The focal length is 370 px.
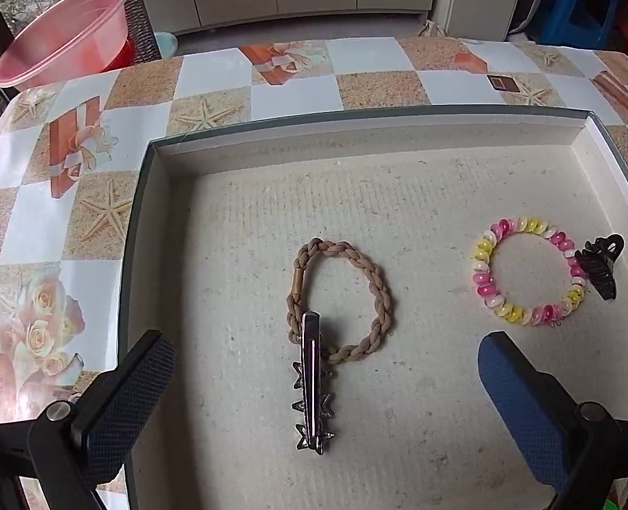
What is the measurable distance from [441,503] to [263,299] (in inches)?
5.16

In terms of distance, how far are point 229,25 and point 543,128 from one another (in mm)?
1295

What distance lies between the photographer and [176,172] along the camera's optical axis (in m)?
0.20

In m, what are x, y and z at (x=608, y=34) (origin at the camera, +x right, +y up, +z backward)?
(1.240, 0.902, -0.948)

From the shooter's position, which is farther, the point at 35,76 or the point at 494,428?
the point at 35,76

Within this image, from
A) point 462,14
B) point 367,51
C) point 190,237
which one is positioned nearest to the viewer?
point 190,237

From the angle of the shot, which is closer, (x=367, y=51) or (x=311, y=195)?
(x=311, y=195)

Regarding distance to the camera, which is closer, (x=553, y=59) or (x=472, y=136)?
(x=472, y=136)

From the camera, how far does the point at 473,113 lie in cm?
18.8

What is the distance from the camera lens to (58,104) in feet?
0.81

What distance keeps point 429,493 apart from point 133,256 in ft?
0.57

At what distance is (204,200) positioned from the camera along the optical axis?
203 mm

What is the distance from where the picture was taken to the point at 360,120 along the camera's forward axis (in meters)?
0.19

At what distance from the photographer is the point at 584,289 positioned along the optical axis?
161mm

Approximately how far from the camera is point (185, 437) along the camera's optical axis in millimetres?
149

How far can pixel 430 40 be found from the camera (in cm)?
27.3

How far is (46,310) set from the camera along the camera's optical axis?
0.17m

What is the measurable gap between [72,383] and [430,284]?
7.75 inches

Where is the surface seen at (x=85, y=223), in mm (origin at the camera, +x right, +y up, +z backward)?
(-145, 17, -199)

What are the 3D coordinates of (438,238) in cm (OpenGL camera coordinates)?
(6.6, 0.8, -18.5)

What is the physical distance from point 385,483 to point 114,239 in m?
0.20

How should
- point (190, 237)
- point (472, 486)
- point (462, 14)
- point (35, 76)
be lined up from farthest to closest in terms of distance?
point (462, 14) > point (35, 76) > point (190, 237) > point (472, 486)

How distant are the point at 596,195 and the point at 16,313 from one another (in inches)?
15.20
